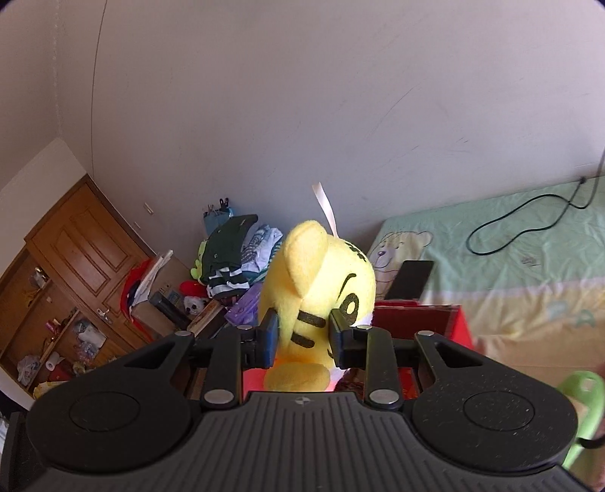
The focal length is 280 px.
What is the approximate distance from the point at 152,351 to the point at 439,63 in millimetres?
555

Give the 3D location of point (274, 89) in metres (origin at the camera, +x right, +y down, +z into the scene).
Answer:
(-0.073, -0.383, 0.616)

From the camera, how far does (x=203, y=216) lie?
1283mm

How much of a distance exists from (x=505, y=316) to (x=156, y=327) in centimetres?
135.3

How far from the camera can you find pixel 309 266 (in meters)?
0.132

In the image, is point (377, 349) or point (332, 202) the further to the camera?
point (332, 202)

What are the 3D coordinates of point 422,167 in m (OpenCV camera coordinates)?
(0.260, -0.172, 0.567)

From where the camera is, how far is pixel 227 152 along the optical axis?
2.912 feet

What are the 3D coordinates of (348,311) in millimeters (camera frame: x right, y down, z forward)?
(22, 32, 135)

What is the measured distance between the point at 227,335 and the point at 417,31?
0.537 meters

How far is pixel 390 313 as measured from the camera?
0.319 metres

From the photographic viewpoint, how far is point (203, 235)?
149.1 centimetres

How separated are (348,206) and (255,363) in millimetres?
719

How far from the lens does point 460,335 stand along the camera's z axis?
0.256m

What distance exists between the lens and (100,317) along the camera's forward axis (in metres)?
2.008

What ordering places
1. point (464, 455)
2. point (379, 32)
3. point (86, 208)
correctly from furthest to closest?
point (86, 208) > point (379, 32) > point (464, 455)

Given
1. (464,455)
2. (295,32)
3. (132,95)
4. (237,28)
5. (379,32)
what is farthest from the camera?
(132,95)

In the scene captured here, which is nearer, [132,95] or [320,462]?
[320,462]

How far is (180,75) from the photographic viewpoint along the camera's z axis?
2.348 feet

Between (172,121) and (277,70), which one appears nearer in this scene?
(277,70)

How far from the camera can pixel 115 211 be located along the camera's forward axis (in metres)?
2.212

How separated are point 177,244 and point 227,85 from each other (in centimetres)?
148.1

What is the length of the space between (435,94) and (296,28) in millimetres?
315
